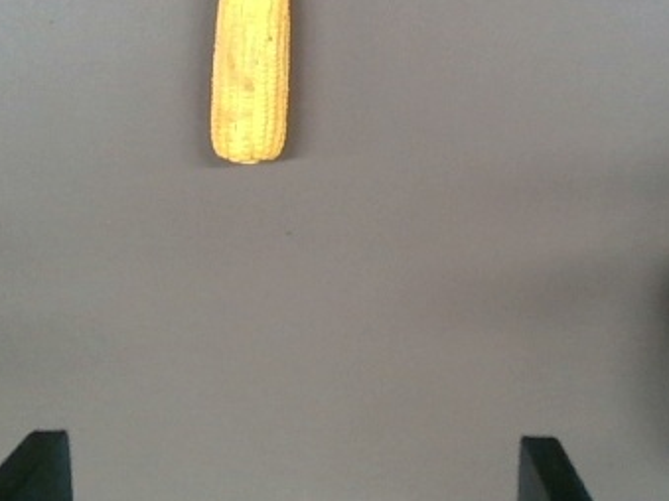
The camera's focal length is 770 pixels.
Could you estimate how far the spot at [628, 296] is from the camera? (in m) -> 0.584 m
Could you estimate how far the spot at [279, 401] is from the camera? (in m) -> 0.605 m
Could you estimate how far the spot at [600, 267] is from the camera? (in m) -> 0.578 m
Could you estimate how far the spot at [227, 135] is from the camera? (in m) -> 0.506 m
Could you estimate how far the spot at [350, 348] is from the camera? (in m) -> 0.593 m
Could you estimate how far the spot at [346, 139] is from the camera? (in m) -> 0.549 m
